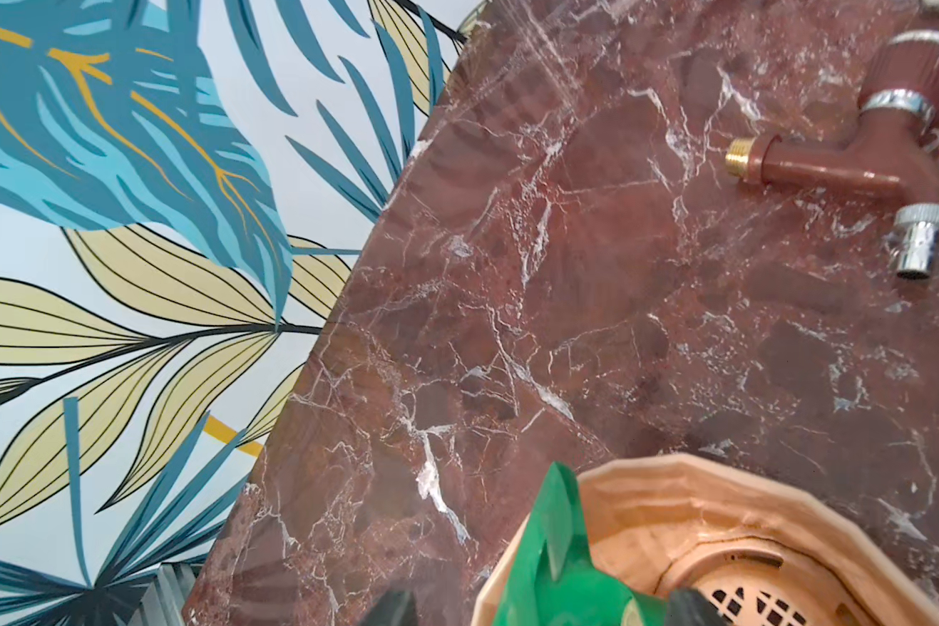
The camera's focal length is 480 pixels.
which way should the gripper go, right or left, to give the brown tap fitting at 880,165 more room?
Left.
Tell me if the fingertips are on the left or right side of the tan pot at 761,555 as seen in the image.
Left.
Relative to the tan pot at 761,555, is the brown tap fitting at 880,165 up or down in the image?
Up.
